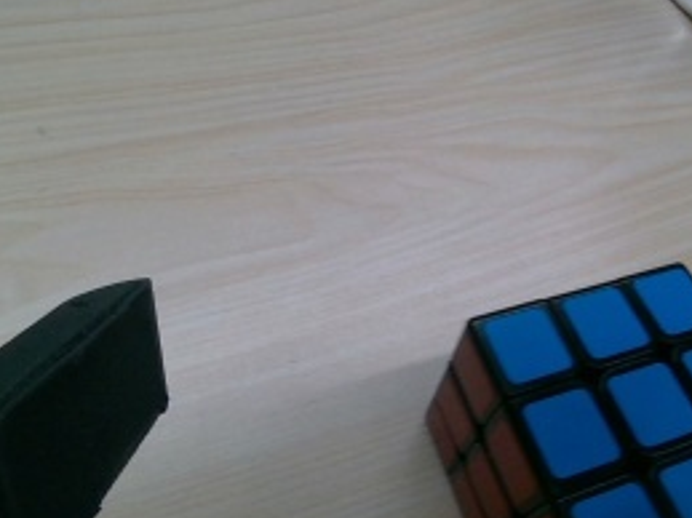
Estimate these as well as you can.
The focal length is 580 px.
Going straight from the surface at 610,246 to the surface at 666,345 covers 88 millimetres.
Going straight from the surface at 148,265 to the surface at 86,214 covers 30 millimetres.
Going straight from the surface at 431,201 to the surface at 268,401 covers 91 millimetres.
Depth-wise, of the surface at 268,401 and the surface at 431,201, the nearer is the surface at 268,401.
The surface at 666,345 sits 118 millimetres from the camera.
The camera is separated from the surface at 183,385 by 164 millimetres.
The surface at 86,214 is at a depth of 197 millimetres.
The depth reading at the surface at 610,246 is 199 millimetres.
